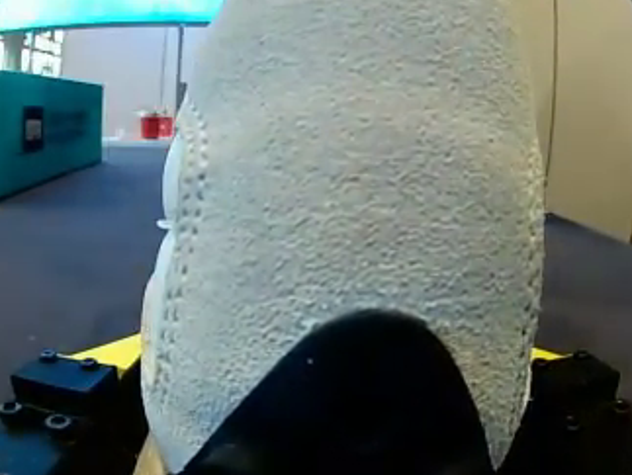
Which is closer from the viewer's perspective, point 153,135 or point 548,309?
point 548,309

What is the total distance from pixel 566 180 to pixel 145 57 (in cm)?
272.9

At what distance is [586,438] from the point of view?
5.5cm

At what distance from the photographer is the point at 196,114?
0.060m

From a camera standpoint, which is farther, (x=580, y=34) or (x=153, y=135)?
(x=580, y=34)

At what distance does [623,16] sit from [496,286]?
3018 mm

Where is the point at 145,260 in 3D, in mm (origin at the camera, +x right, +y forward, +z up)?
(-110, 253, -18)

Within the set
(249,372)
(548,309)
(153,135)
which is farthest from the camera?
(153,135)

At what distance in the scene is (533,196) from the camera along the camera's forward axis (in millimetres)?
60

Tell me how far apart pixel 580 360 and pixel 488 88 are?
0.065 meters

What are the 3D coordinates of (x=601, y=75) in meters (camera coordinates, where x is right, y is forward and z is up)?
(1.823, 2.014, 0.955)

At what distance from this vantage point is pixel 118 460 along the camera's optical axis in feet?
0.215

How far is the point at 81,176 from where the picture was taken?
1.684 feet

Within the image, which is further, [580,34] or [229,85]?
[580,34]

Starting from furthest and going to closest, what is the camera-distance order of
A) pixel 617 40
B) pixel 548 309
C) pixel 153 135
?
1. pixel 617 40
2. pixel 153 135
3. pixel 548 309

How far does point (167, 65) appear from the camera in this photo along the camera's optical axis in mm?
2218

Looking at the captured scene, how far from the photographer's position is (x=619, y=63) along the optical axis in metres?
1.971

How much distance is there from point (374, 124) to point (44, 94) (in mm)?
536

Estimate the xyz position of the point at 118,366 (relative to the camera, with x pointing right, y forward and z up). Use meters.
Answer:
(-0.041, 0.077, -0.028)

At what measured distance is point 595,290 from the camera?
227 mm

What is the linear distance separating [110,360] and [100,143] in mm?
692

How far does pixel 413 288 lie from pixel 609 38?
2917 millimetres

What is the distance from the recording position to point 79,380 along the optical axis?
0.065 meters
